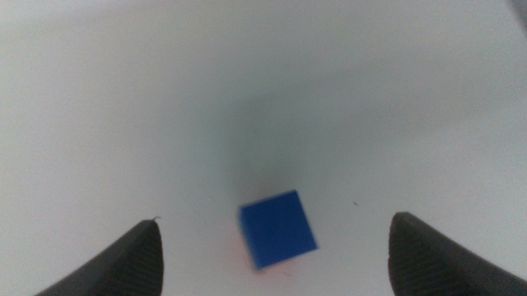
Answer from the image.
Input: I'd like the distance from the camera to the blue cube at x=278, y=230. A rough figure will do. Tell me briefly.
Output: Estimated at 30 cm.
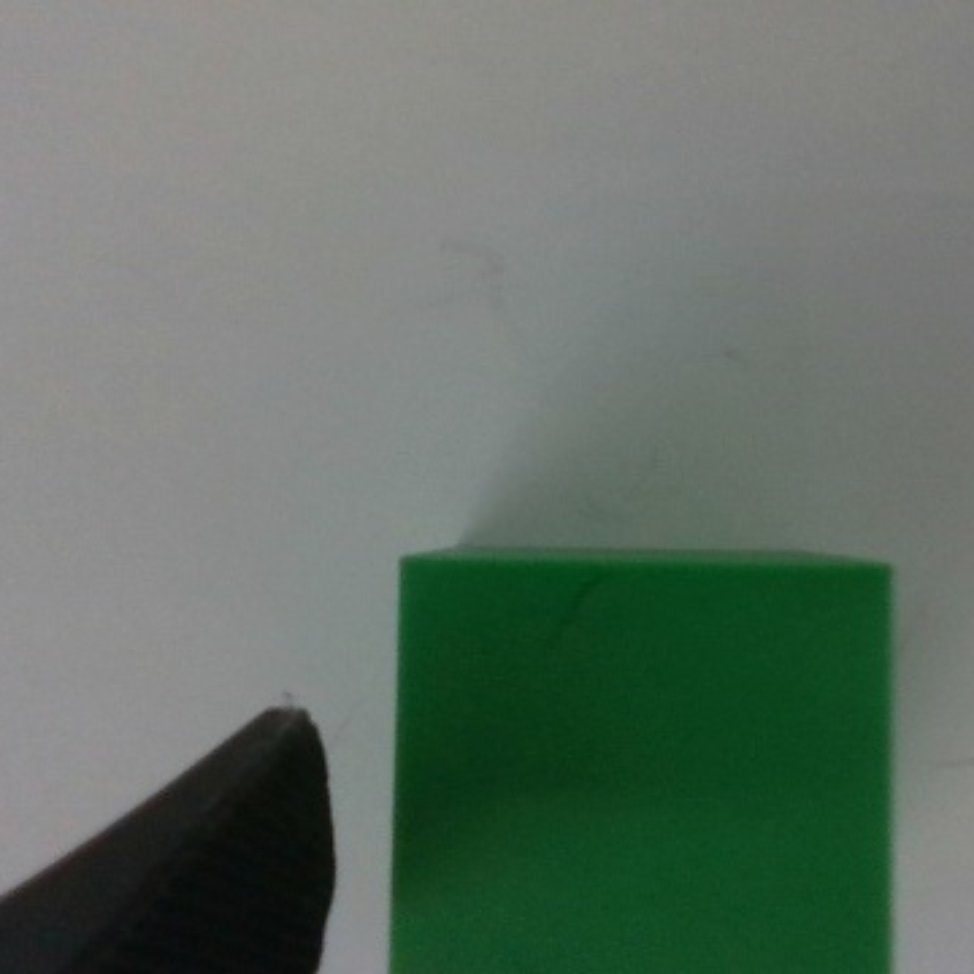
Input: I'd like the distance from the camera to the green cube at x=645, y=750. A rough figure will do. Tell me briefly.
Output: Estimated at 11 cm.
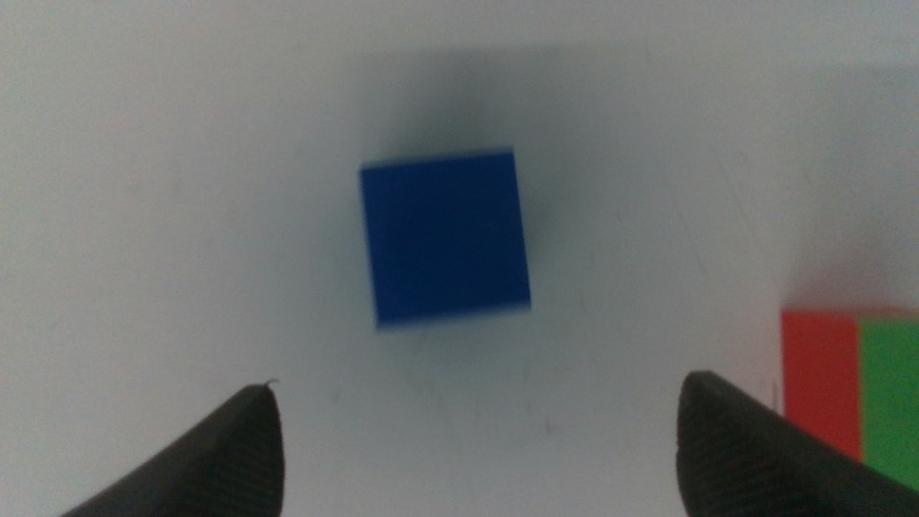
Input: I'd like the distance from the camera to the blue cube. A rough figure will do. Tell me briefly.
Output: Estimated at 20 cm.
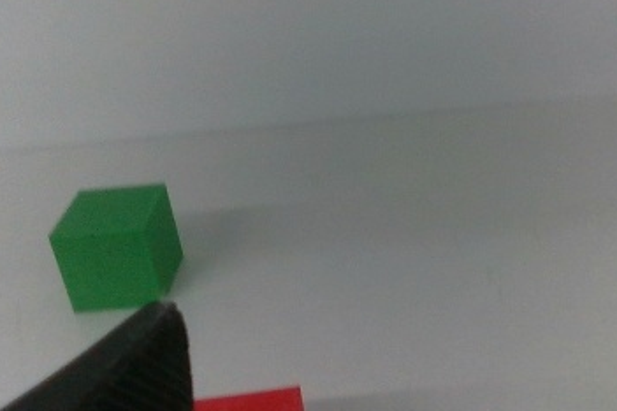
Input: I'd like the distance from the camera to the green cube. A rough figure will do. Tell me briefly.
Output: Estimated at 43 cm.
